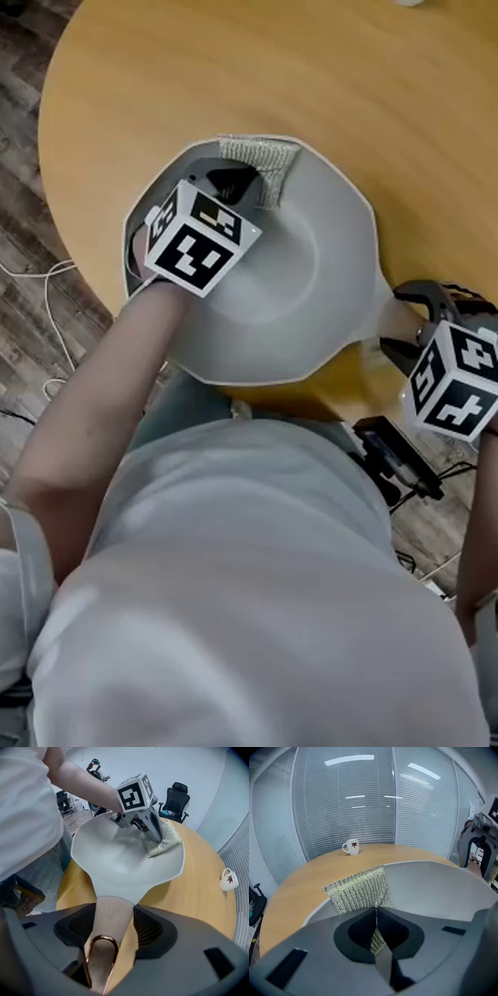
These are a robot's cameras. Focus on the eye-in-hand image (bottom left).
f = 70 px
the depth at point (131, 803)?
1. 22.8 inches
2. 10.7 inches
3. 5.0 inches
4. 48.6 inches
3
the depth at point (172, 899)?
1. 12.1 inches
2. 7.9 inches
2
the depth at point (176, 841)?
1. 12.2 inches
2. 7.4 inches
2
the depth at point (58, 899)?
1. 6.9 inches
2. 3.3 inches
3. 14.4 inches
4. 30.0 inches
1
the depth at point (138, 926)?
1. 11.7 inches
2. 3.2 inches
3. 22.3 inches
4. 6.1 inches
2
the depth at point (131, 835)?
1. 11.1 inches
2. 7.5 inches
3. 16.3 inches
1
